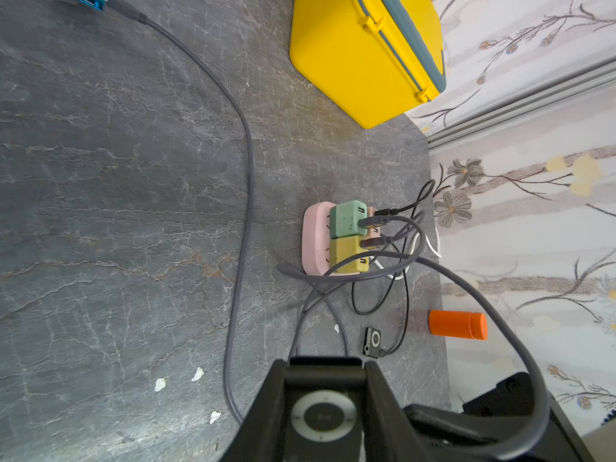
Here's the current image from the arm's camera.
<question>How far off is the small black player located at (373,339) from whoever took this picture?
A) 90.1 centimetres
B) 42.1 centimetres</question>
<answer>B</answer>
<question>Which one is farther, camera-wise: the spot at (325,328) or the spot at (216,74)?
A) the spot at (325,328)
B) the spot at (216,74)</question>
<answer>A</answer>
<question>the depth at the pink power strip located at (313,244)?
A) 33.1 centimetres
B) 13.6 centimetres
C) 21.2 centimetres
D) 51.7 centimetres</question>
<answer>A</answer>
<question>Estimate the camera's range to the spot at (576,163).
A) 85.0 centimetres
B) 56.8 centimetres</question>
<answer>B</answer>
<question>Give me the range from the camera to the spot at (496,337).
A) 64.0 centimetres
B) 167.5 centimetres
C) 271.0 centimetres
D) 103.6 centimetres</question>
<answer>A</answer>
